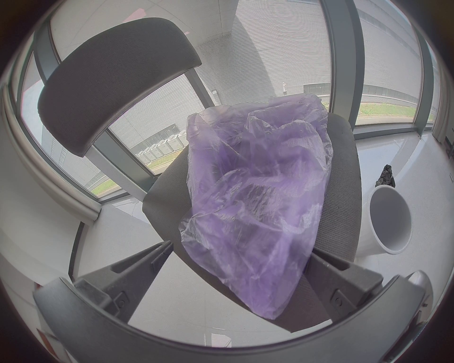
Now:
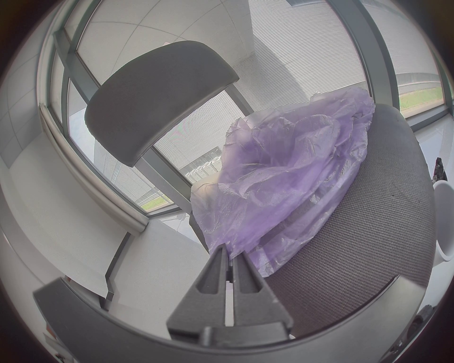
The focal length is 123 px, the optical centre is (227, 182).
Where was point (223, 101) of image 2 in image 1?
[182, 82]
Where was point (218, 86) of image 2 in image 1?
[176, 71]
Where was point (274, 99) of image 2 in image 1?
[236, 87]
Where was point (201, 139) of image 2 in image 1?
[156, 118]
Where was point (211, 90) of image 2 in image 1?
[169, 74]
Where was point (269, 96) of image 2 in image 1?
[231, 82]
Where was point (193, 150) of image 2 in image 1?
[147, 130]
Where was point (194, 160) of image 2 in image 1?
[147, 140]
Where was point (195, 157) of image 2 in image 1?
[149, 138]
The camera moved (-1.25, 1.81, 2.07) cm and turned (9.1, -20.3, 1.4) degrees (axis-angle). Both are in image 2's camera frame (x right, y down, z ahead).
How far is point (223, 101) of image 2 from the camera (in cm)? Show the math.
Same point in image 1: (182, 82)
Lens distortion: too large to triangulate
Estimated depth ≈ 59.8 cm
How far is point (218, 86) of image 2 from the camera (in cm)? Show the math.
Same point in image 1: (176, 71)
Lens distortion: too large to triangulate
Estimated depth ≈ 26.7 cm
